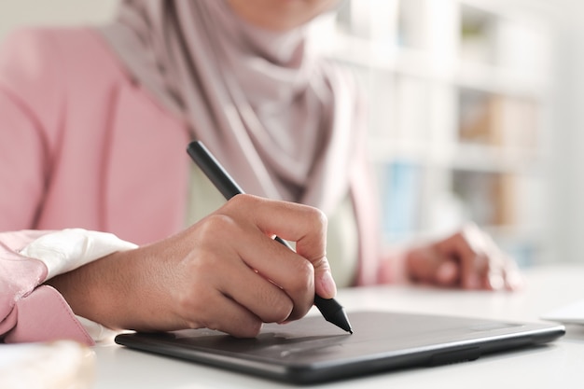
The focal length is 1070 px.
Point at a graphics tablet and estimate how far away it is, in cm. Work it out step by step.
Position in the image: (343, 349)
Edges: (116, 341), (563, 330)
Apparent size = sqrt((563 - 116)**2 + (341 - 330)**2) = 447 px
Actual size ~ 24.6 cm
Depth = focal length * actual size / apparent size = 1070 * 24.6 / 447 = 58.9 cm
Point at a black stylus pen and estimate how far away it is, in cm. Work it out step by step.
Position in the image: (235, 189)
Edges: (190, 143), (351, 331)
Apparent size = sqrt((351 - 190)**2 + (331 - 143)**2) = 248 px
Actual size ~ 15.4 cm
Depth = focal length * actual size / apparent size = 1070 * 15.4 / 248 = 66.4 cm
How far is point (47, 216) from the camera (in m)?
0.976
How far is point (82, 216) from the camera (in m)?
0.993
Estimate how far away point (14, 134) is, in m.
0.940
